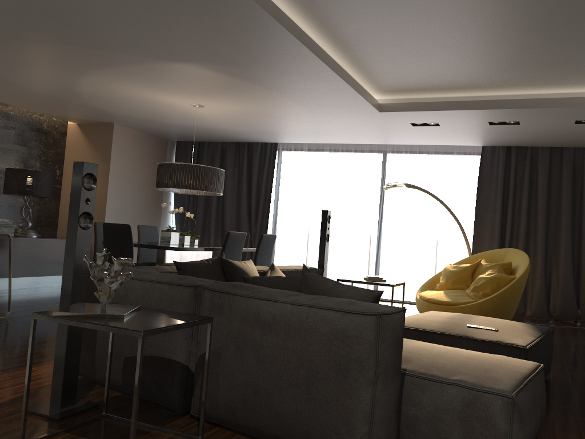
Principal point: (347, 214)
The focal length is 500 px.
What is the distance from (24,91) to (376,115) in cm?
435

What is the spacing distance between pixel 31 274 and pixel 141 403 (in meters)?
5.22

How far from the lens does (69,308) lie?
220 cm

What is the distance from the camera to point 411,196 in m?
8.18

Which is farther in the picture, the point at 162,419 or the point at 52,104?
the point at 52,104

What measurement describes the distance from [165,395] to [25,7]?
9.97 ft

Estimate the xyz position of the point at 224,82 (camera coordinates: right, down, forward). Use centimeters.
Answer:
(-128, -137, 520)

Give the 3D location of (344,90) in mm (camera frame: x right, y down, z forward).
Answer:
(-30, -1282, 5180)

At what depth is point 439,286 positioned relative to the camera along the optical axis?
6.22 m

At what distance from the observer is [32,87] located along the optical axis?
19.5 feet

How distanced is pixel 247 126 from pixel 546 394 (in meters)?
5.40

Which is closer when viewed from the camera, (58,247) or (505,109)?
(505,109)

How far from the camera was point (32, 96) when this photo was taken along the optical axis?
6.40 m

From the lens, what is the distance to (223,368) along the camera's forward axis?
7.86ft

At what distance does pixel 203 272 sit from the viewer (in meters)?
3.54

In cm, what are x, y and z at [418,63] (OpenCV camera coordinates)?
(68, -144, 480)

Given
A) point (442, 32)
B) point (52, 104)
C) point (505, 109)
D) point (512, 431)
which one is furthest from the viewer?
point (52, 104)

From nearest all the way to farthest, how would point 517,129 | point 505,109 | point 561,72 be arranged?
point 561,72
point 505,109
point 517,129

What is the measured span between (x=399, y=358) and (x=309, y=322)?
42 centimetres

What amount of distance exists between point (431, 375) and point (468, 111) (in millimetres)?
4001

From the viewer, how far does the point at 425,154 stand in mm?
8220

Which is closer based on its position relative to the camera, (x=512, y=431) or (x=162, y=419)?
(x=512, y=431)

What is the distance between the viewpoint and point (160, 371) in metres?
2.64
